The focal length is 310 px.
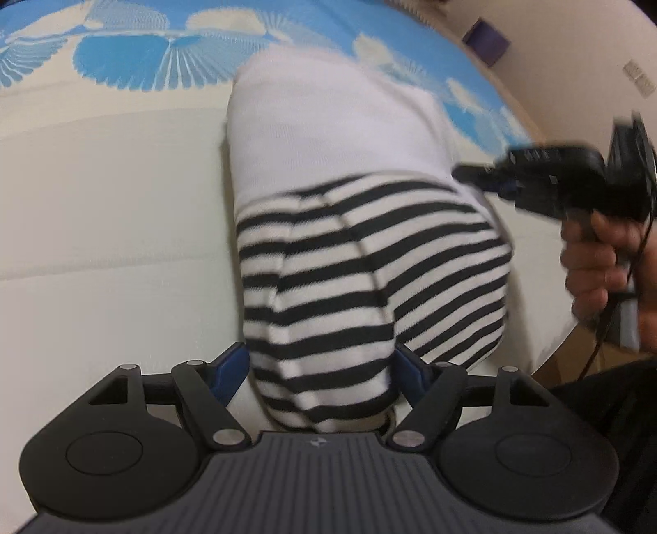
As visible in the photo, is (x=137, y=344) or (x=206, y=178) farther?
(x=206, y=178)

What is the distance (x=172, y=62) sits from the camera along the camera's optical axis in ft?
0.817

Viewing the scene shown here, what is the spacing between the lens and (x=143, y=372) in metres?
0.143

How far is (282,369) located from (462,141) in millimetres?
505

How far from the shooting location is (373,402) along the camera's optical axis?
13.1 cm

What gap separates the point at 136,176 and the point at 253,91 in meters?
0.102

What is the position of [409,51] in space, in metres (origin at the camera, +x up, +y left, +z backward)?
(0.559, -0.220, -0.593)

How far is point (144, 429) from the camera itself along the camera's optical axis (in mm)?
55

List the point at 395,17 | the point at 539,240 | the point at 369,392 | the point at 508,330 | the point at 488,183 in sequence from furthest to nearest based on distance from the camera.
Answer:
the point at 395,17
the point at 539,240
the point at 508,330
the point at 488,183
the point at 369,392

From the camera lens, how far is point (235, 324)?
0.586 feet

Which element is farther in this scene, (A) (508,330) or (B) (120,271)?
(A) (508,330)

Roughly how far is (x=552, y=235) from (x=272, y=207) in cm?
65.0

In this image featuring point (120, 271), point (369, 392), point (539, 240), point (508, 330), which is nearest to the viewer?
point (369, 392)

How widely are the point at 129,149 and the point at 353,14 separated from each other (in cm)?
73.8

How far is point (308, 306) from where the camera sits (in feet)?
0.446

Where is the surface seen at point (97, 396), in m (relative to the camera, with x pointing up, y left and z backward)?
(-0.037, 0.068, -0.069)

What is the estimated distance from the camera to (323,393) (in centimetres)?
13.3

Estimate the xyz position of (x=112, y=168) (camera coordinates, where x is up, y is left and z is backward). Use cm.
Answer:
(7.7, 15.3, -17.5)

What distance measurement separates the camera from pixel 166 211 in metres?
0.184

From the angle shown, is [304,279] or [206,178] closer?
[304,279]

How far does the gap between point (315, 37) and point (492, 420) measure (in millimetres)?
566

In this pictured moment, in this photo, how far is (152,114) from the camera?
0.682 feet

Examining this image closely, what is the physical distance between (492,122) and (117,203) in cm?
82.0
